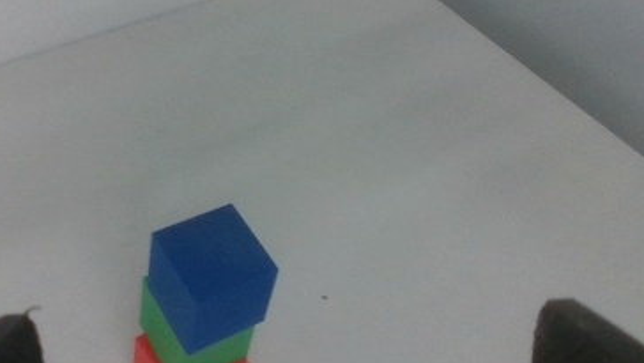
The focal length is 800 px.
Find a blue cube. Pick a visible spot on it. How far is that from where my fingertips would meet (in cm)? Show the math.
Where the fingertips would meet: pixel (295, 357), depth ≈ 11.9 cm
Blue cube: pixel (213, 270), depth ≈ 40.9 cm
Ahead = object depth − fingertip depth = 40.9 − 11.9 = 29.0 cm
Right of the fingertips ≈ -3.3 cm
Down from the fingertips ≈ 2.5 cm
Distance = √(ahead² + right² + down²) = √(29.0² + (-3.3)² + 2.5²) = 29.3 cm
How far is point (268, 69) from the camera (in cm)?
74.1
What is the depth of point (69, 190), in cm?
62.2
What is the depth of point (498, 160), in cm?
69.8
